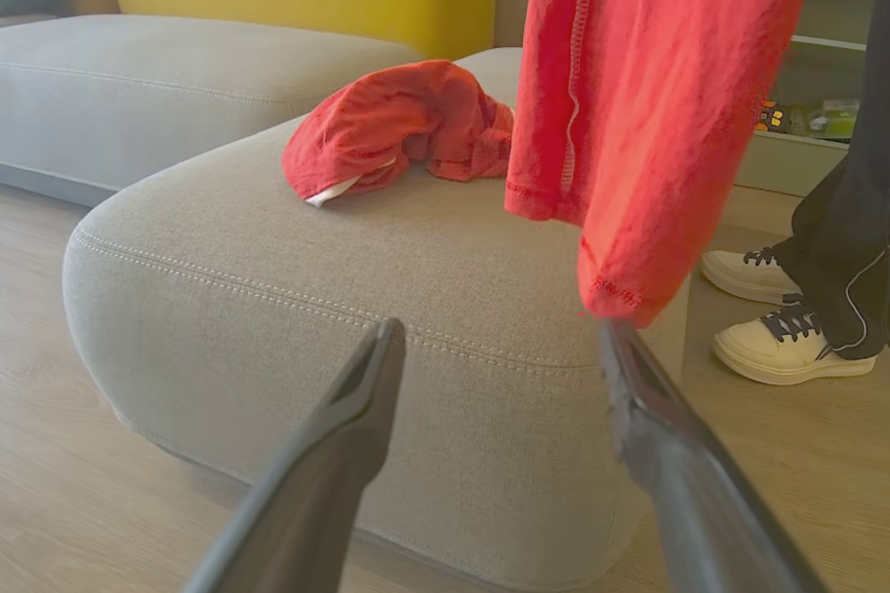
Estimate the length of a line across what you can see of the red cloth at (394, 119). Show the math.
Real size: about 9.0 cm
Opposite edges: (389, 68), (401, 174)
Apparent size = sqrt((401 - 389)^2 + (174 - 68)^2) = 107 px
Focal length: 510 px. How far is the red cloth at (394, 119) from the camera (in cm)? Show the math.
Depth = focal length * real size / apparent size = 510 * 9.0 / 107 = 42.9 cm
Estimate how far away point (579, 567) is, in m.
0.405
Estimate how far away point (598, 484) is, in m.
0.352
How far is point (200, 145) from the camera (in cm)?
87.0
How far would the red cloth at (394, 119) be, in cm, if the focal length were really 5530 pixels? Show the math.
Depth = focal length * real size / apparent size = 5530 * 9.0 / 107 = 465.1 cm
